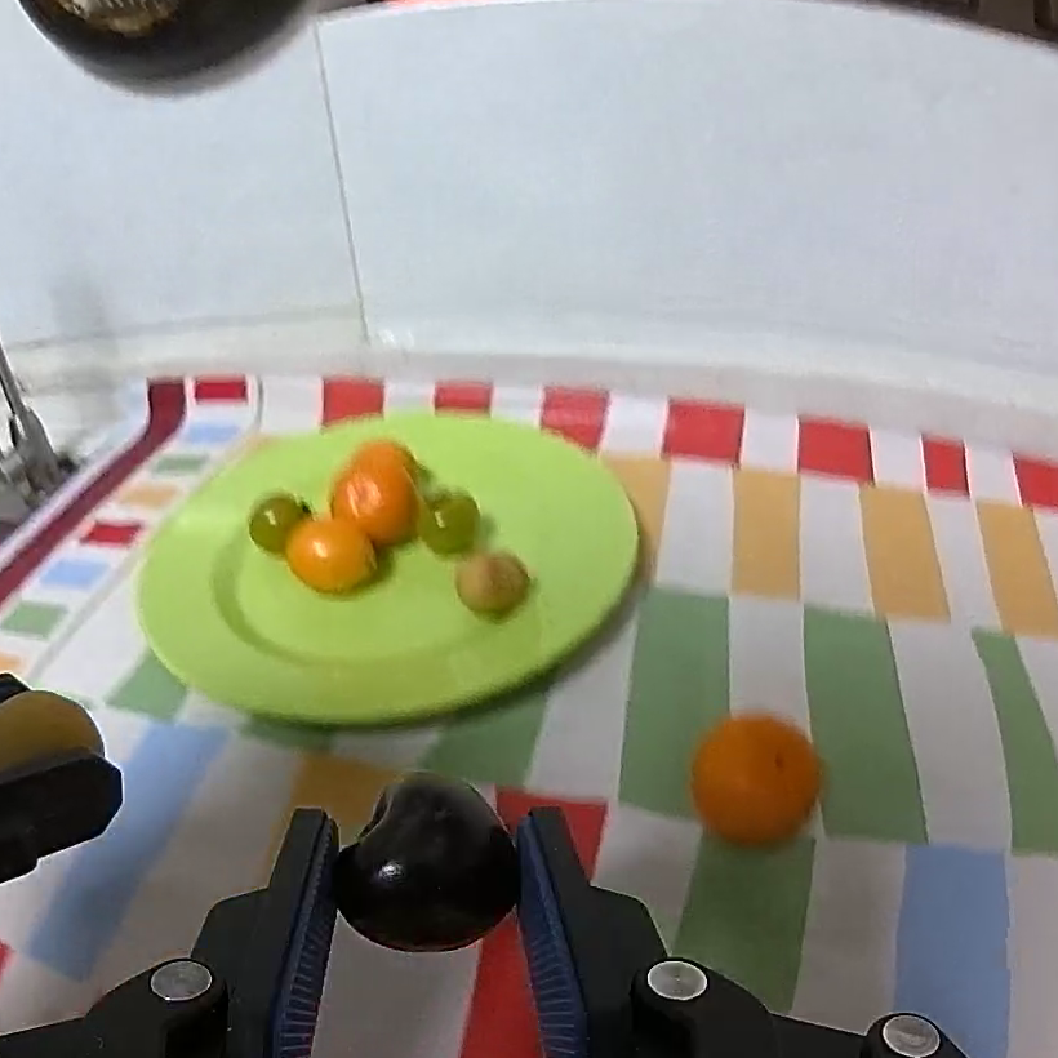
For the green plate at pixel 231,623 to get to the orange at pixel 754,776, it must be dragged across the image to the right.
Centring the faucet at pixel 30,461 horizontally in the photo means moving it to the right.
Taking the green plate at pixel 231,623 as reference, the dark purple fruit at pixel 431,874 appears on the right side in the photo.
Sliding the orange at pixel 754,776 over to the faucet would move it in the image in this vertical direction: up.
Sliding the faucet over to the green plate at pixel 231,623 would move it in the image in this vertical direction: down.
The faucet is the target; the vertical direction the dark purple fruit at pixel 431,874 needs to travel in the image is up.
